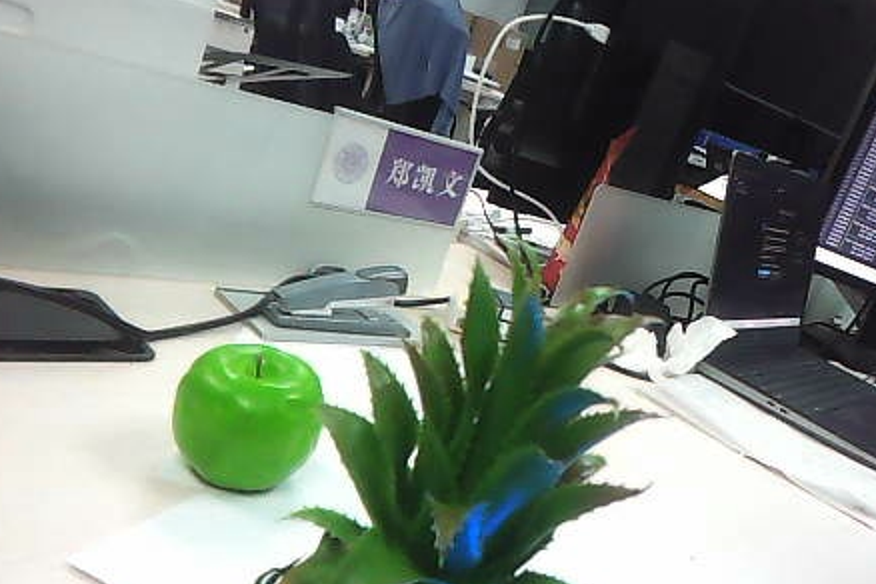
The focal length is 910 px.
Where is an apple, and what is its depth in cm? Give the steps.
Pixel: (249, 399)
Edges: (242, 491), (252, 345)
Apparent span = √((252 − 242)² + (491 − 345)²) = 146 px
Actual span ≈ 8.0 cm
Depth = focal length × actual span ÷ apparent span = 910 × 8.0 ÷ 146 = 49.9 cm
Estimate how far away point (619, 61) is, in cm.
120.3
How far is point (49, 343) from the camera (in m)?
0.566
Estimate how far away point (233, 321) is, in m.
0.707
